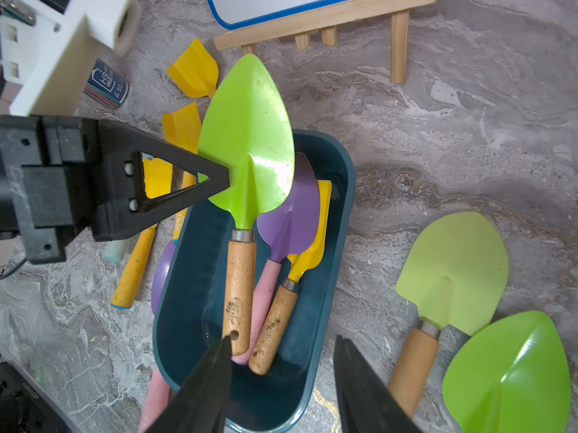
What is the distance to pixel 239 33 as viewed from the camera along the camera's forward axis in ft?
0.864

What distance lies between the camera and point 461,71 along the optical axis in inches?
10.18

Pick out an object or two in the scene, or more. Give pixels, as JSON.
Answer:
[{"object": "dark teal plastic storage box", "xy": [336, 240]}]

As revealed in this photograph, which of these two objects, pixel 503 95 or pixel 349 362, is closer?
pixel 349 362

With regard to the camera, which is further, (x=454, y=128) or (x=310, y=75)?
(x=310, y=75)

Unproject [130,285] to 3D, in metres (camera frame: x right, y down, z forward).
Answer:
(-0.209, 0.085, 0.316)

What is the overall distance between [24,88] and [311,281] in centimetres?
24.3

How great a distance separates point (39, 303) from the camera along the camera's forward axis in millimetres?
404

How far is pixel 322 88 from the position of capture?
1.021 ft

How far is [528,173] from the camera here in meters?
0.221

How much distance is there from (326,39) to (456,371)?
0.315 meters

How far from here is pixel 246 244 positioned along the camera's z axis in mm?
184

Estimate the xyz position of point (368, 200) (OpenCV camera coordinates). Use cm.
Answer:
(8.5, -1.6, 26.3)

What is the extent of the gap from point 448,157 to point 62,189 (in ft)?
0.987

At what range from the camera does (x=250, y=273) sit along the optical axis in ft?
0.613

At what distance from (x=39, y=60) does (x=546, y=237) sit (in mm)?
371

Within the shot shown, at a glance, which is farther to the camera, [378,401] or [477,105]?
[477,105]

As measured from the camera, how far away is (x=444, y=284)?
0.727ft
